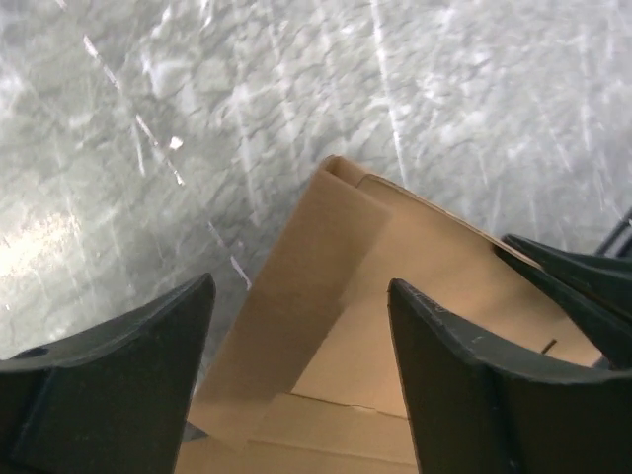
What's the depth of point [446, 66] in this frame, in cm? 27.7 cm
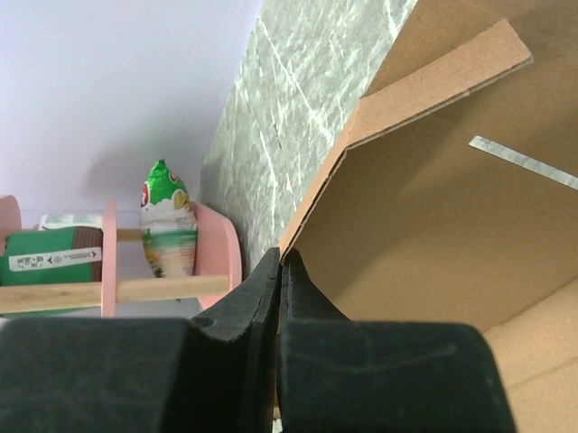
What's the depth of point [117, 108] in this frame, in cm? 64.5 cm
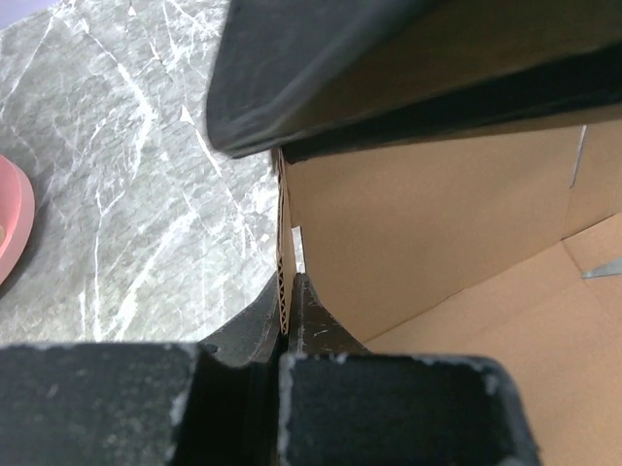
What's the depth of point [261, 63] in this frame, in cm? 6.1 cm
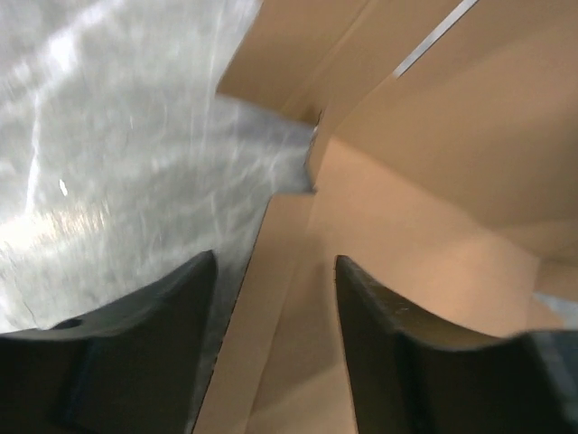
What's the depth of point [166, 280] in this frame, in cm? 10.9 cm
